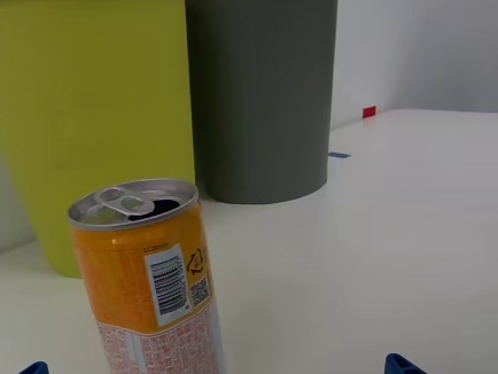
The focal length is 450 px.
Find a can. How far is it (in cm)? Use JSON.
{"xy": [160, 333], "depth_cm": 17.5}
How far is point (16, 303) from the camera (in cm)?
39.2
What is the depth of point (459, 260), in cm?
35.6
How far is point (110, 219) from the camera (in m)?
0.17
